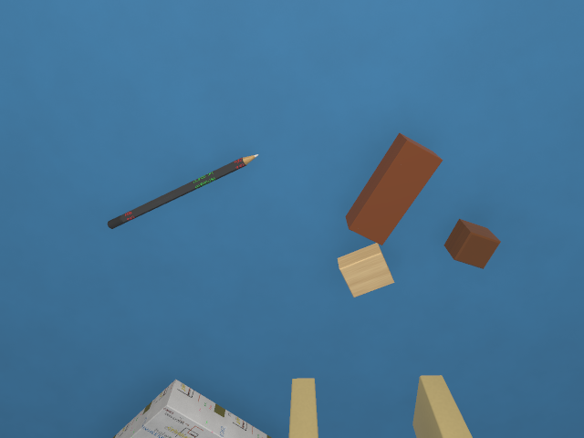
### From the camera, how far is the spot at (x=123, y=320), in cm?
38.2 centimetres

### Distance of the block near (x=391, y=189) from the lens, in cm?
29.6 centimetres

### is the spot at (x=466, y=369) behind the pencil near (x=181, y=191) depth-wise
yep

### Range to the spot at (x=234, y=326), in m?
0.383 metres

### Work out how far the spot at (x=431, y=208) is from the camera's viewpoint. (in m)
0.328 metres

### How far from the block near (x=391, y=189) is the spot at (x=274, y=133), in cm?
9.8 centimetres

